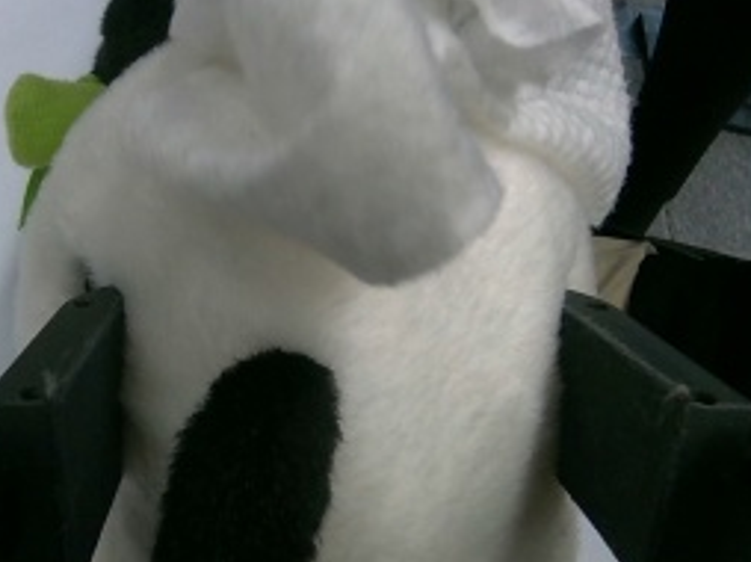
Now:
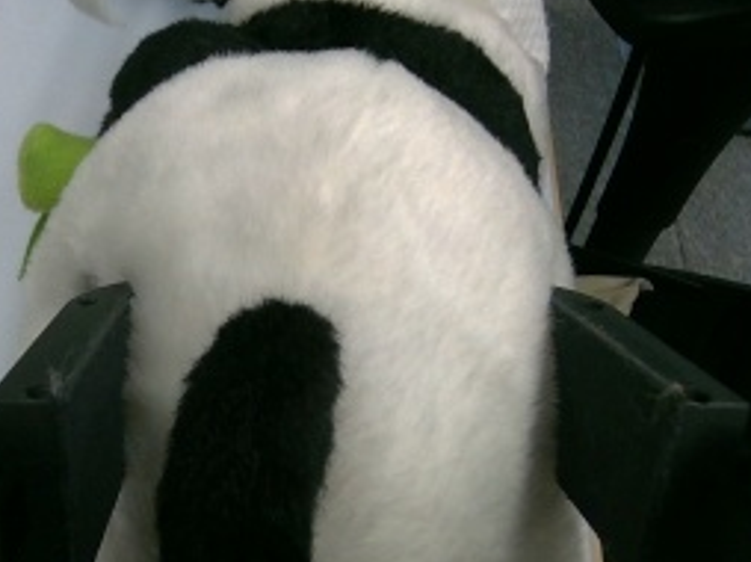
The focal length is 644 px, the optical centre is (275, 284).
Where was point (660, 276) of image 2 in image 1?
[665, 247]
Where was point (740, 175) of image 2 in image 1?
[731, 172]
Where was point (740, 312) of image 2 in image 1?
[745, 276]
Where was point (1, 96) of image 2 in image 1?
[7, 6]
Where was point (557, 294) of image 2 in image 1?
on the gripper
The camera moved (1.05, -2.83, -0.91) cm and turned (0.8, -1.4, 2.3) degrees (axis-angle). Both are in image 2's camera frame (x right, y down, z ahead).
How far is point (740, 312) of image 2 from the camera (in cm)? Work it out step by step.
Match in image 1: (745, 276)
Lens distortion: small
With the camera's turn undone = (745, 276) rotated by (-0.8, 1.4, -2.3) degrees = (769, 265)
Disparity in y = 265 - 312 = -47 px
Pixels from centre = 265 - 284 = -19 px
Depth = (focal length * move down - pixels from centre * move ahead) / disparity = (644 * (-2.83) - (-19) * (-0.91)) / (-47) = (-1822.52 - 17.29) / (-47) = -1839.81 / (-47) = 39.1 cm
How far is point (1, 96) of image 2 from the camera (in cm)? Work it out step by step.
Match in image 1: (7, 6)
Lens distortion: small
With the camera's turn undone = (7, 6) rotated by (-0.8, 1.4, -2.3) degrees = (16, 30)
Disparity in y = 30 - 96 = -66 px
Pixels from centre = 30 - 284 = -254 px
Depth = (focal length * move down - pixels from centre * move ahead) / disparity = (644 * (-2.83) - (-254) * (-0.91)) / (-66) = (-1822.52 - 231.14) / (-66) = -2053.66 / (-66) = 31.1 cm
